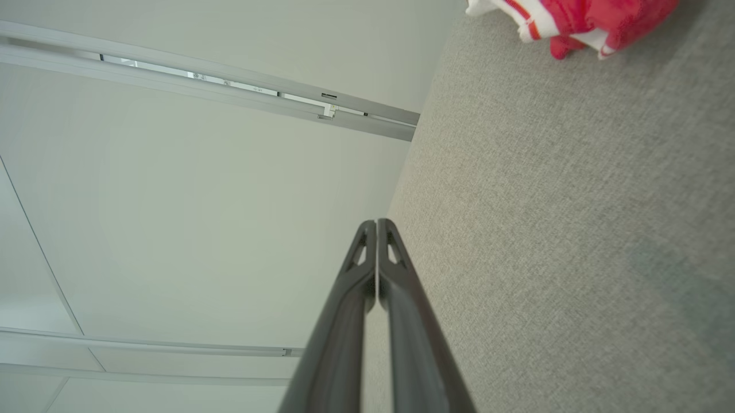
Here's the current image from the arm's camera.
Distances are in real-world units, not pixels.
measured distance the spot at pixel (624,398) to the spot at pixel (340,163): 70.3 cm
the spot at pixel (654,70) distance from the spot at pixel (468,370): 20.7 cm
the spot at pixel (498,102) depth estimate: 21.9 cm
